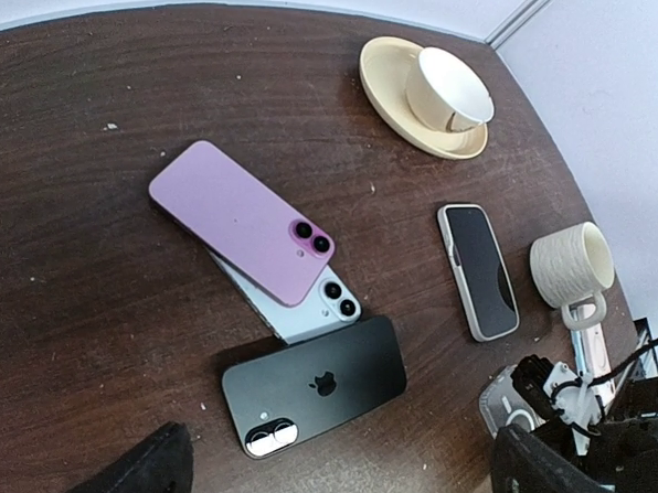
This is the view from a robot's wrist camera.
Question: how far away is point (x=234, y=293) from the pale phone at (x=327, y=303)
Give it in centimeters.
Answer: 7.2 cm

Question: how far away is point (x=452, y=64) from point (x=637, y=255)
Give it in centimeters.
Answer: 56.0 cm

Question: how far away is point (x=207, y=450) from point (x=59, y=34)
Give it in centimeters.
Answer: 41.3 cm

